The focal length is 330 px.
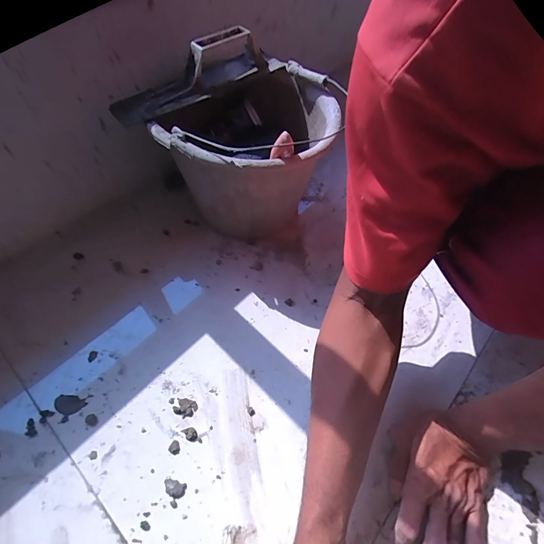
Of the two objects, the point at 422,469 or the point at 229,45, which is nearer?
the point at 422,469

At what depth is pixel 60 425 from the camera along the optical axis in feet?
1.351

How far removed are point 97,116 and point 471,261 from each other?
55.3 cm

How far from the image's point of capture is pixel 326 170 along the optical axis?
25.44 inches

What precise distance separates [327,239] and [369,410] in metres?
0.319

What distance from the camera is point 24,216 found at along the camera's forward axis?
0.524 meters

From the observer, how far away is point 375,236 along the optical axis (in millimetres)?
278

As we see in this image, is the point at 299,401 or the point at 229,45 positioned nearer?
the point at 299,401

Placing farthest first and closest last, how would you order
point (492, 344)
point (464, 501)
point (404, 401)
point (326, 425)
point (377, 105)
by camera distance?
point (492, 344)
point (404, 401)
point (464, 501)
point (326, 425)
point (377, 105)

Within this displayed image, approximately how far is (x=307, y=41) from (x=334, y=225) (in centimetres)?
49.8

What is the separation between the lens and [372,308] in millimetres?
347

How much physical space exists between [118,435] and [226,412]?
13.5 centimetres

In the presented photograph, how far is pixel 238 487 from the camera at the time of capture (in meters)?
0.381

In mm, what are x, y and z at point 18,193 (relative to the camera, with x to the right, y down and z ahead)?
(-390, -121, 502)

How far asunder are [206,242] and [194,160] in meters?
0.178

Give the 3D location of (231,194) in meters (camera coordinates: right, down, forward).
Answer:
(-0.057, -0.109, 0.456)

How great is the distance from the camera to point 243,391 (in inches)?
17.34

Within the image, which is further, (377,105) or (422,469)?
(422,469)

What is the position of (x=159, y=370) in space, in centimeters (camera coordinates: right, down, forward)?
(-15.6, 13.8, 45.4)

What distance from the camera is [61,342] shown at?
18.69 inches

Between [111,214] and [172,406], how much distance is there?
0.364 meters

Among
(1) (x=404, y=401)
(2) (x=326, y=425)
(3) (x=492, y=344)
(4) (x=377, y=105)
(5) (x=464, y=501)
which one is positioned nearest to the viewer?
(4) (x=377, y=105)

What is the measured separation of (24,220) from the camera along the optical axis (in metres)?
0.527
